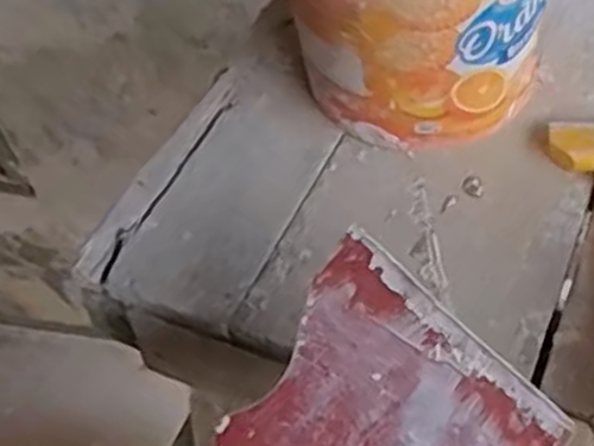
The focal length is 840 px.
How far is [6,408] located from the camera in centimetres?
164.0

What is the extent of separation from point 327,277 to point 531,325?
0.12 m

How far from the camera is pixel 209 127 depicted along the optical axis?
0.52 meters

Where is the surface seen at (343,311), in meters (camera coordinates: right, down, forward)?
(0.021, 0.036, 0.354)

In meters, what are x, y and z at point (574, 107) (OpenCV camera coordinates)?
(0.171, -0.070, 0.495)

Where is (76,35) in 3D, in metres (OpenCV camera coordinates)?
(-0.258, -0.229, 1.071)

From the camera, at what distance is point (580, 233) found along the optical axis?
0.44m

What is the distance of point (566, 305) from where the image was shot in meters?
0.42

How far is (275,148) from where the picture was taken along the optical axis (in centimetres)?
50.5

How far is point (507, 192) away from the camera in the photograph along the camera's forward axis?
46.5 centimetres

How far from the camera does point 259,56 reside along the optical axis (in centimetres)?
55.5

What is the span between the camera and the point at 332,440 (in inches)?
13.99

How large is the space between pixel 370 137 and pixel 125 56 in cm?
64.4

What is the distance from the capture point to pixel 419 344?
348 millimetres
